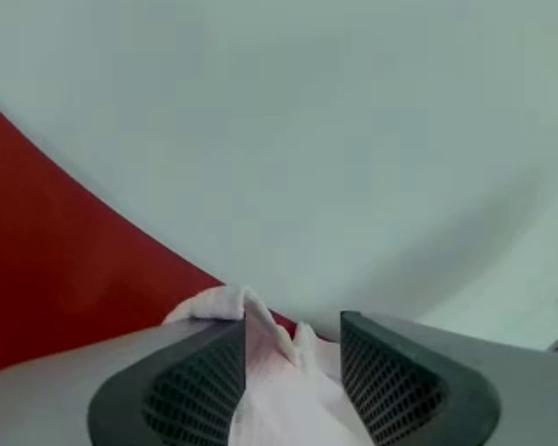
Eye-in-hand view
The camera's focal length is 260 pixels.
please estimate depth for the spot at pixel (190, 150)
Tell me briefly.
It's 15.3 cm away.
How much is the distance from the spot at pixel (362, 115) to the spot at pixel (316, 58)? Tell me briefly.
I get 4.9 cm.
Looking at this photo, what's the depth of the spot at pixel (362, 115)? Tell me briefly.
Somewhere near 15.9 cm.
